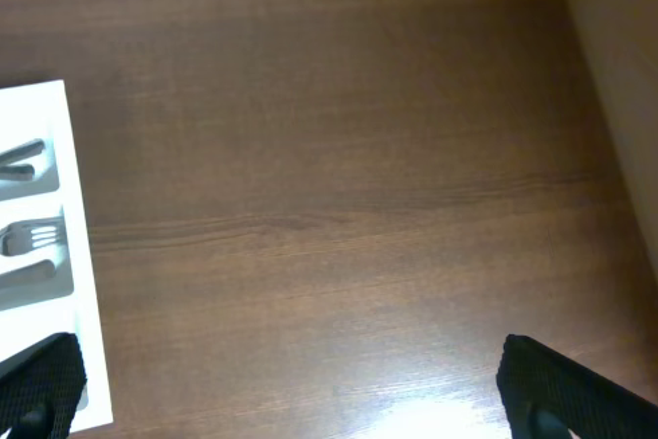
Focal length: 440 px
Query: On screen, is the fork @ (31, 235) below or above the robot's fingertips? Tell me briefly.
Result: The fork @ (31, 235) appears above the robot's fingertips in the photo.
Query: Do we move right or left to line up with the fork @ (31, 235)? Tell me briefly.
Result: Pretty sure it's left.
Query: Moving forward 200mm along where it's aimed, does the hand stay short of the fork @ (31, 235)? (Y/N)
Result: Y
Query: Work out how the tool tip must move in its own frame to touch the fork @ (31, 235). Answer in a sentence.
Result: The gripper should go 266mm to the left, 152mm down and 317mm forward.
